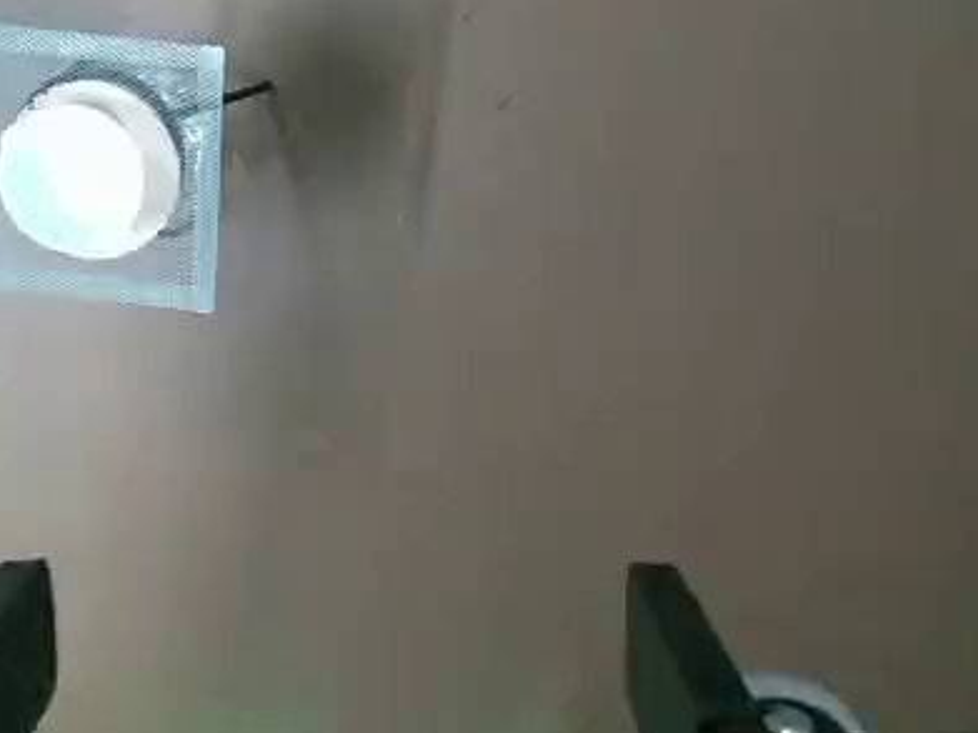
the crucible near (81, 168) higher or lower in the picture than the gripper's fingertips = higher
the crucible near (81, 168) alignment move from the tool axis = left: 135 mm; up: 51 mm
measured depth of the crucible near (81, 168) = 432 mm
